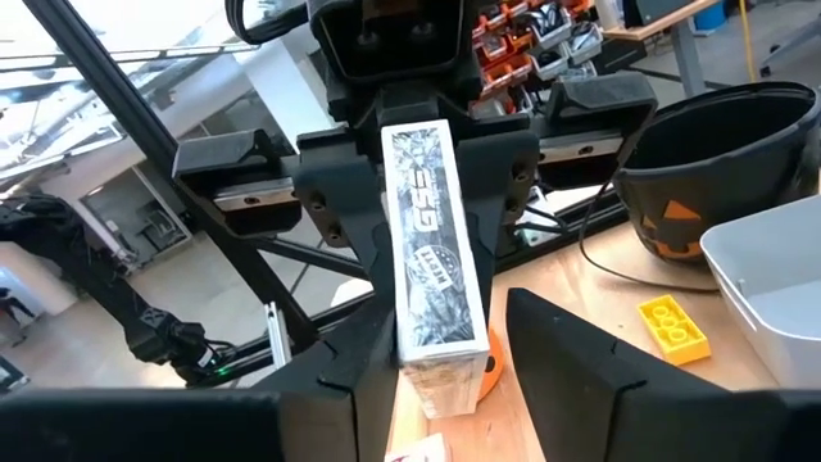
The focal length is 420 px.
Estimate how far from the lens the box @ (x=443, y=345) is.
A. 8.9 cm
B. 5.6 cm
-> A
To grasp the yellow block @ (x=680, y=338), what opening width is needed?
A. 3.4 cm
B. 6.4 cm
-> A
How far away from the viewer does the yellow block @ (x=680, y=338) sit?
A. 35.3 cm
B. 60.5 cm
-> A
